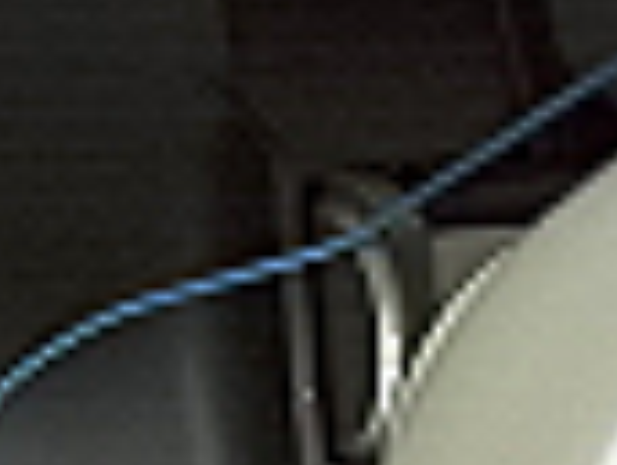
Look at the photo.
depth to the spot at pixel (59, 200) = 408 mm
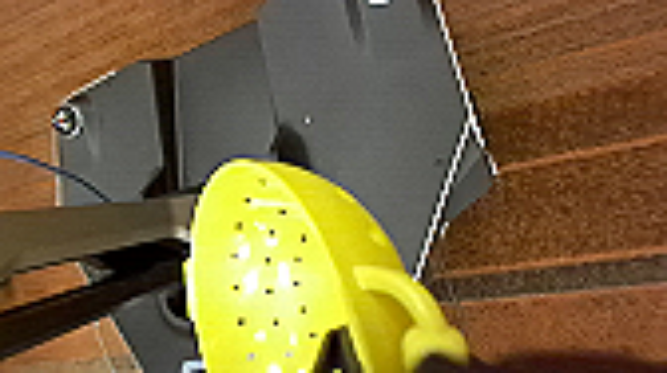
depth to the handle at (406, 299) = 102 mm
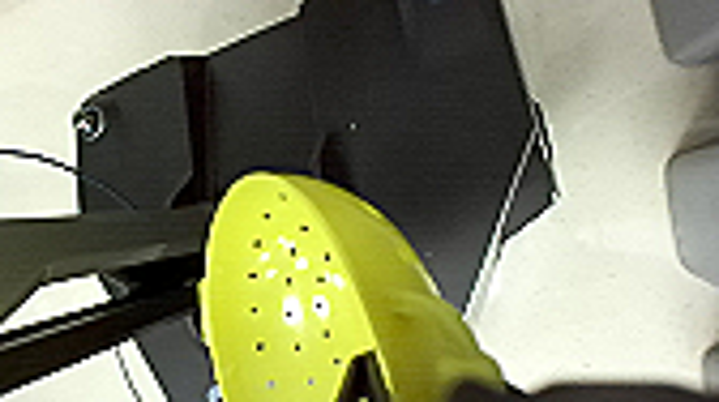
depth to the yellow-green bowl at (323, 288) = 207 mm
